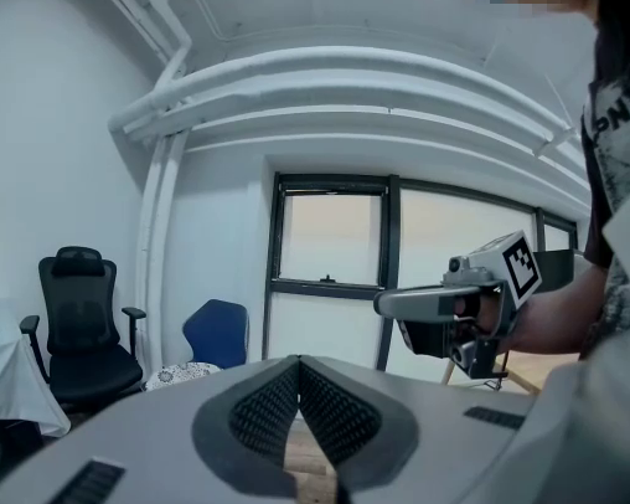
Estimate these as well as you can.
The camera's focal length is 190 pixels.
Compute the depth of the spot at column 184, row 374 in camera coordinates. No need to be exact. 0.7 m
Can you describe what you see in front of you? Beyond my dark gripper fingers, I see a pale room with a black office chair, a blue chair, dark-framed windows and white overhead pipes, while a person on the right holds a device with a black-and-white square marker on it.
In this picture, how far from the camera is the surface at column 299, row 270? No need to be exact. 1.5 m
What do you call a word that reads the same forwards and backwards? A palindrome
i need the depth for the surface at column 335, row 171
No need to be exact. 1.4 m
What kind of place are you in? I'm in an indoor room with pale walls, large dark-framed windows and white pipes running overhead.
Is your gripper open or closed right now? Nearly closed, tips together
